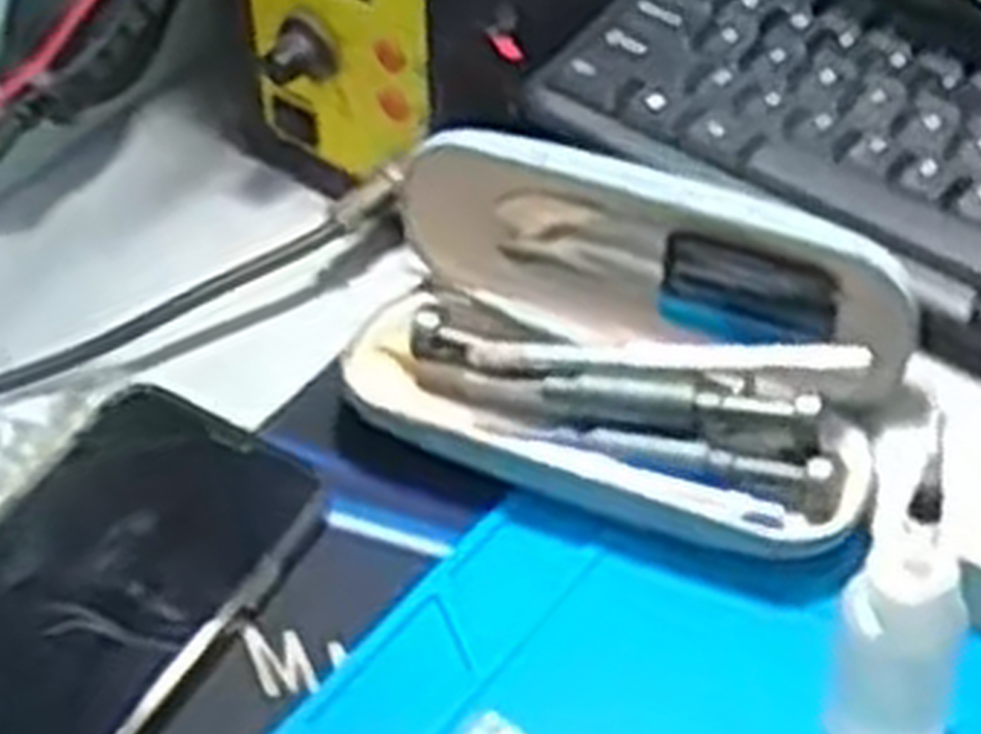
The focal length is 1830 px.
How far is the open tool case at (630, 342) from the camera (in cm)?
54.8
